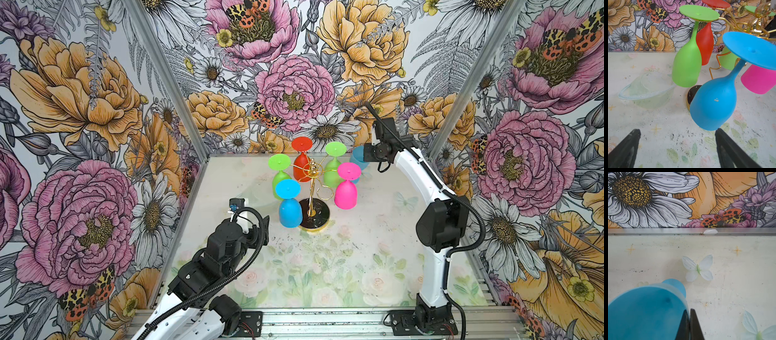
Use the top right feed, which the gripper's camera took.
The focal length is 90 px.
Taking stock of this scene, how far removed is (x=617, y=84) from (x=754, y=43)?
1.554 ft

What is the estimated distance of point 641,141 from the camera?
0.930 ft

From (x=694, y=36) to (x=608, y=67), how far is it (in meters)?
0.466

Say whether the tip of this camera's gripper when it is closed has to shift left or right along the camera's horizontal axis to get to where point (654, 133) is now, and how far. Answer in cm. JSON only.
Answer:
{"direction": "left", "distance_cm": 11.0}

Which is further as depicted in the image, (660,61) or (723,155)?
(660,61)

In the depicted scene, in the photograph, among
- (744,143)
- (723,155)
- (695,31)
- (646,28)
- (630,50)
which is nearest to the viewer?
(723,155)

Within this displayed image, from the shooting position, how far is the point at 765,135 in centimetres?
41.1

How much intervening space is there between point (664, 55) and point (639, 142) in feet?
1.454

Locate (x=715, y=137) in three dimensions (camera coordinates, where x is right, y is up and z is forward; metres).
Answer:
(0.077, -0.176, 0.354)

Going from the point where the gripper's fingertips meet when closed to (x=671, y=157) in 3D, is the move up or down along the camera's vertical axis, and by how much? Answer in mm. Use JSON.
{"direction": "down", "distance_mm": 158}

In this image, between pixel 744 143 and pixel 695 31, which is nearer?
pixel 695 31

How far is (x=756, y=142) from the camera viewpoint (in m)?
0.385

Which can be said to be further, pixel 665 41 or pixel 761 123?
pixel 665 41

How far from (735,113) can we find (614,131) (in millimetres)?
459

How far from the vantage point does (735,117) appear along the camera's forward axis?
0.425m

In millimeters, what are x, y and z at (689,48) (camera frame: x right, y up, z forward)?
(-8, 77, 216)

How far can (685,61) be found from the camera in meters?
0.224

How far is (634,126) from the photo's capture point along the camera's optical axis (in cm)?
30.1

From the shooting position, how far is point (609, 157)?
0.176 ft

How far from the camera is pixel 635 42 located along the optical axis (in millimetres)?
525

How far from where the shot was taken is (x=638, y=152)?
265mm

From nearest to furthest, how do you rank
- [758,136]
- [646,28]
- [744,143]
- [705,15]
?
[705,15], [744,143], [758,136], [646,28]

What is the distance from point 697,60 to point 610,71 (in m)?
0.439

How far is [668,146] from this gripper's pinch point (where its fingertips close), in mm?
252

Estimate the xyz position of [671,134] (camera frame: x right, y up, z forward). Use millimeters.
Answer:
(-73, -160, 319)

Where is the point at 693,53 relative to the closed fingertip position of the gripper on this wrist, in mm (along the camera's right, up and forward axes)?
(18, 115, 127)

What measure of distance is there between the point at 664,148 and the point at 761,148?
0.336m
